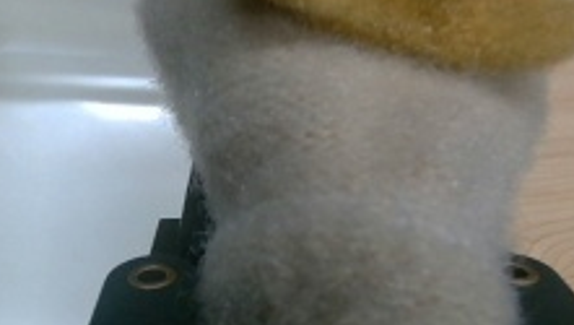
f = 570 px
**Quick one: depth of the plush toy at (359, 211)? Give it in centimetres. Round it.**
About 7cm.

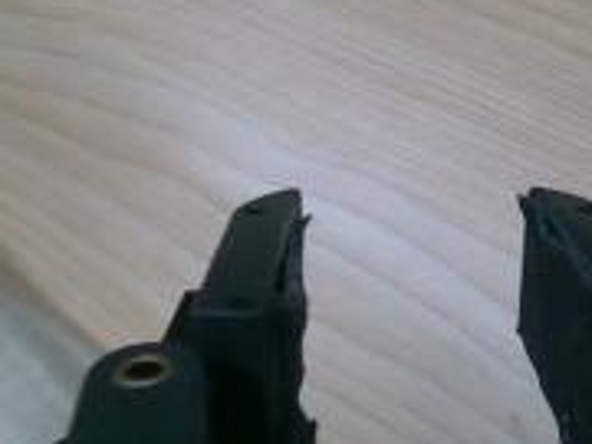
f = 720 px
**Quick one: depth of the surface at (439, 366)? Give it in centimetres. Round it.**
About 18cm.

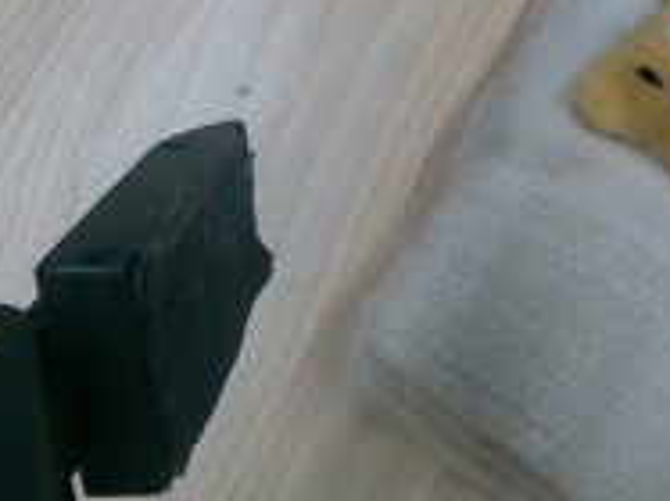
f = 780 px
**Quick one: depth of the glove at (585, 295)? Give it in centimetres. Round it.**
About 17cm.

